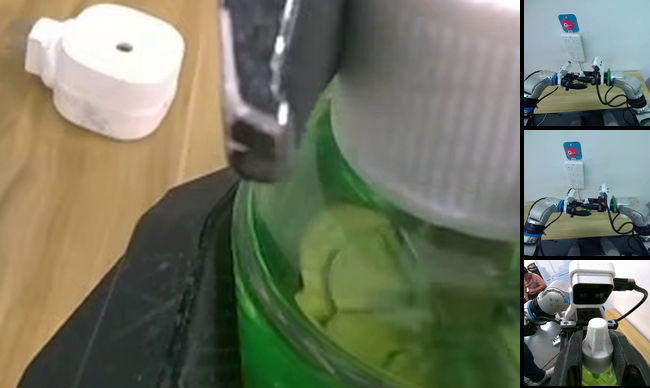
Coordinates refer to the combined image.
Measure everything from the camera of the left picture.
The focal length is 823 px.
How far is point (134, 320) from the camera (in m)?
0.065
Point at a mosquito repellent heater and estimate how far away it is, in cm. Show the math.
Location: (104, 71)
Edge pixels: (25, 38), (176, 93)
Apparent span = sqrt((176 - 25)^2 + (93 - 38)^2) = 161 px
Real span: about 7.9 cm
Distance = focal length * real span / apparent span = 823 * 7.9 / 161 = 40.4 cm
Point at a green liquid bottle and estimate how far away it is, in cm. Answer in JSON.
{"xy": [470, 334], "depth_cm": 6.2}
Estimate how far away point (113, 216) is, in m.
0.371
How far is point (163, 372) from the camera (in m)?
0.060
